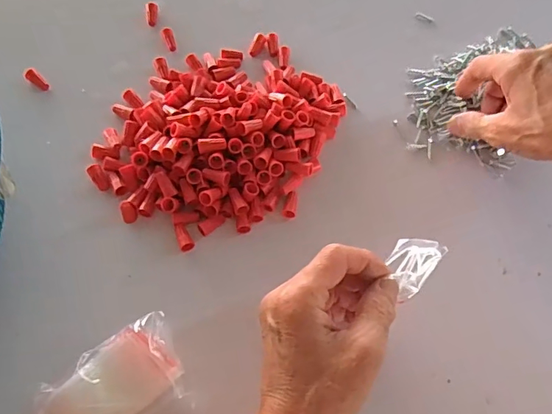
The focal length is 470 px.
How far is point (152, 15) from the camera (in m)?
0.479
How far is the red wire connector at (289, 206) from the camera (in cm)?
39.5
